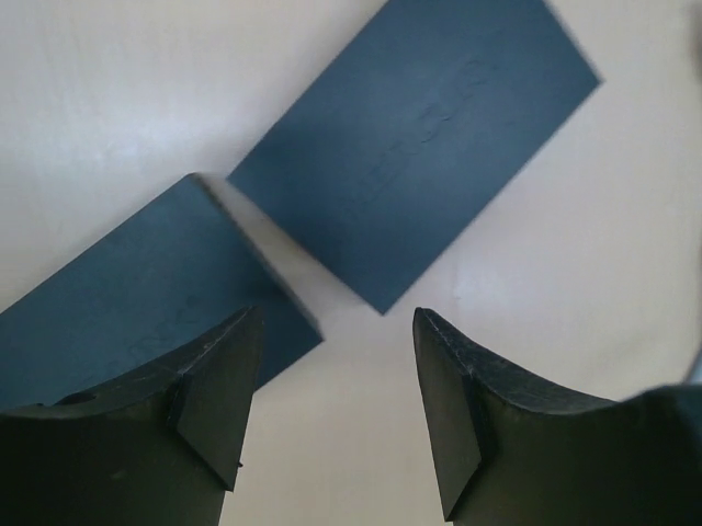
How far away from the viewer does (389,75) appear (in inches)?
7.24

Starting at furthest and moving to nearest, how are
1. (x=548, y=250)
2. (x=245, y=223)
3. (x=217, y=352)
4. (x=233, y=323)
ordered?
(x=548, y=250) > (x=245, y=223) > (x=233, y=323) > (x=217, y=352)

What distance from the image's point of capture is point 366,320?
0.235m

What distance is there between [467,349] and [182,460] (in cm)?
6.6

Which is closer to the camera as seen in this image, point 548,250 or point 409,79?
point 409,79

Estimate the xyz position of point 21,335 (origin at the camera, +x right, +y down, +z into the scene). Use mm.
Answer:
(-142, 28, 181)

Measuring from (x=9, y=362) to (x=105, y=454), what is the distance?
0.172 metres

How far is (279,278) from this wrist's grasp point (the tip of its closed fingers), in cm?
7.6

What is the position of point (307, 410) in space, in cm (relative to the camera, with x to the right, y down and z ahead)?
(-2.6, 7.9, 24.1)

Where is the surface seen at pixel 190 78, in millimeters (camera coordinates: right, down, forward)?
(-73, -86, 191)

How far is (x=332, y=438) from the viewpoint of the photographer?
0.816ft

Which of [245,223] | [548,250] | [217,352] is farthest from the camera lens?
[548,250]

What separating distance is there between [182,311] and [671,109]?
0.920 ft

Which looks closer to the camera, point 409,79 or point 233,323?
point 233,323

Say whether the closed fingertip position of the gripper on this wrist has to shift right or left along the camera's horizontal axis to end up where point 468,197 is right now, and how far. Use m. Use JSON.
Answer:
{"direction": "right", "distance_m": 0.060}

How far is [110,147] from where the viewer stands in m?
0.192

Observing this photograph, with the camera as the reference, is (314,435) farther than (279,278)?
Yes

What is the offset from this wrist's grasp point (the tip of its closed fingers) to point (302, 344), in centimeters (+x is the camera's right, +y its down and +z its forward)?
(-1.9, 2.0, 5.6)

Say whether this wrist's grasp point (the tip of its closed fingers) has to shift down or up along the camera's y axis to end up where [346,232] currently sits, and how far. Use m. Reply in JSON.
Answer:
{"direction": "up", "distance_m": 0.033}

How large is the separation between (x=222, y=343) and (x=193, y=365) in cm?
1.5

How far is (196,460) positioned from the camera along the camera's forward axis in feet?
0.288

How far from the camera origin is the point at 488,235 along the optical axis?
23.6cm

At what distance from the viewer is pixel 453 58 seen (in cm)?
18.7

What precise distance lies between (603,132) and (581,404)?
0.219m

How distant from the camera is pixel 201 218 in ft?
0.599

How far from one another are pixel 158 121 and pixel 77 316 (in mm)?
93

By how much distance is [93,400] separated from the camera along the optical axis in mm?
72
